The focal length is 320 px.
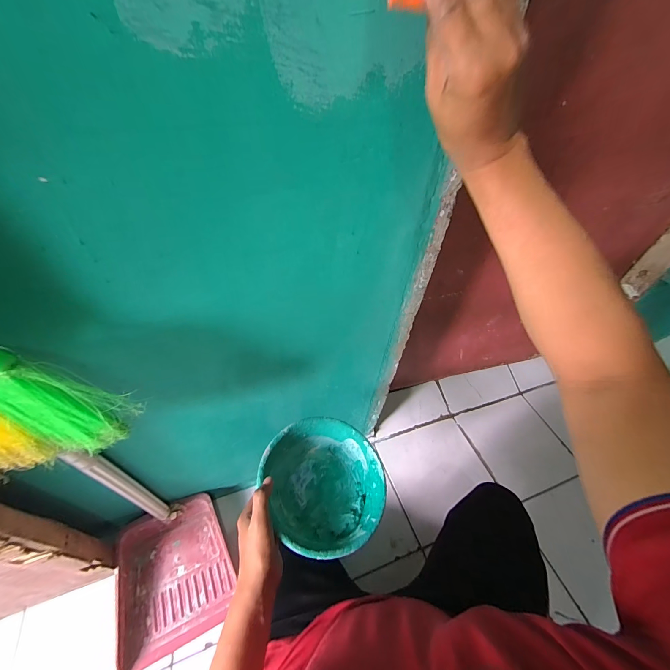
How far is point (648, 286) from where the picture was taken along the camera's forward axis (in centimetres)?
92.8

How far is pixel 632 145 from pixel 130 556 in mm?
1452

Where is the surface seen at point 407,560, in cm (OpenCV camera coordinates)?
(19.0, 59.5, 83.4)

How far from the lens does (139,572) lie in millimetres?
808

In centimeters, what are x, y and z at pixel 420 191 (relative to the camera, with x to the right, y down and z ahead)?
(10.6, -17.8, 39.3)

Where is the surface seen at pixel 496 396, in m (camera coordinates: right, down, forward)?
(0.575, 0.219, 1.125)

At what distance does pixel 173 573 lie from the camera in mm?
813

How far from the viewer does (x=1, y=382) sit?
27.2 cm

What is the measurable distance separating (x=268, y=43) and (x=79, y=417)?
0.37 metres

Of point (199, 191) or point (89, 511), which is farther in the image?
point (89, 511)

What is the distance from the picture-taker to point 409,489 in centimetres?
95.0

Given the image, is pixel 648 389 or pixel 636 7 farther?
pixel 636 7

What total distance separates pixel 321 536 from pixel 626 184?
0.94 meters

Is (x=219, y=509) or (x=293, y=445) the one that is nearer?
(x=293, y=445)

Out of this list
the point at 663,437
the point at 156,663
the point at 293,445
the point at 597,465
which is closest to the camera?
the point at 663,437

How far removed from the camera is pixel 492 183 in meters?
0.28

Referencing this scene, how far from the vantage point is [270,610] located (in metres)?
0.41

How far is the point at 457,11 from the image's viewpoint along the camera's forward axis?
8.26 inches

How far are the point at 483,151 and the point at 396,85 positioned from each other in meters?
0.11

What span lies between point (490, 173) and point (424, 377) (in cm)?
83.4

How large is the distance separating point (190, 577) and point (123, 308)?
78.6 cm

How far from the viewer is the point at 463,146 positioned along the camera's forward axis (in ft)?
0.91

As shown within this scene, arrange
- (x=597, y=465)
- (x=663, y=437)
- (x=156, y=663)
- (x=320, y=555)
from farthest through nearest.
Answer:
(x=156, y=663) > (x=320, y=555) > (x=597, y=465) > (x=663, y=437)
